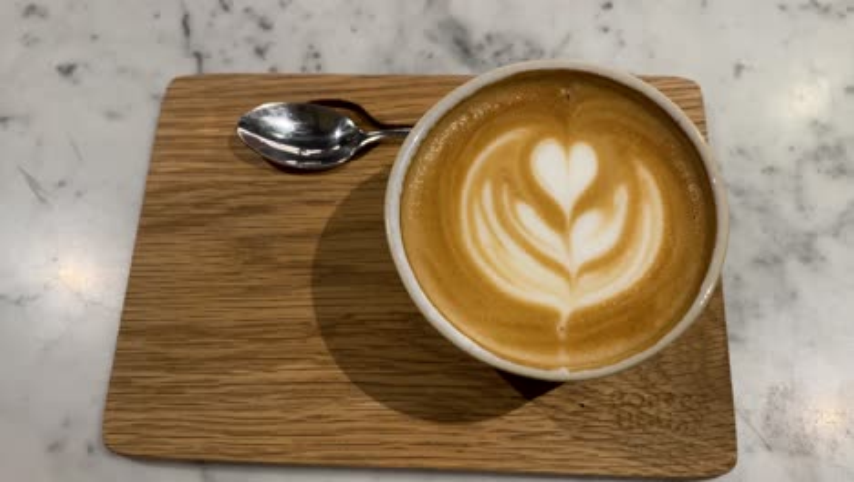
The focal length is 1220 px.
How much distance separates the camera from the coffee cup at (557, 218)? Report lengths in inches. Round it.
14 inches.
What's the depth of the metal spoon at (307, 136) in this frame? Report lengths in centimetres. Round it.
Looks like 40 centimetres.
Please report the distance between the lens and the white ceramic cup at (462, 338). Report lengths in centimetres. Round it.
35 centimetres.
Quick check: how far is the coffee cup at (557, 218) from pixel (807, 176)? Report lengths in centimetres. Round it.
It's about 11 centimetres.
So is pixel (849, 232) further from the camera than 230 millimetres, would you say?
yes
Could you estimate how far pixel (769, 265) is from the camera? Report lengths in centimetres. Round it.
The depth is 41 centimetres.
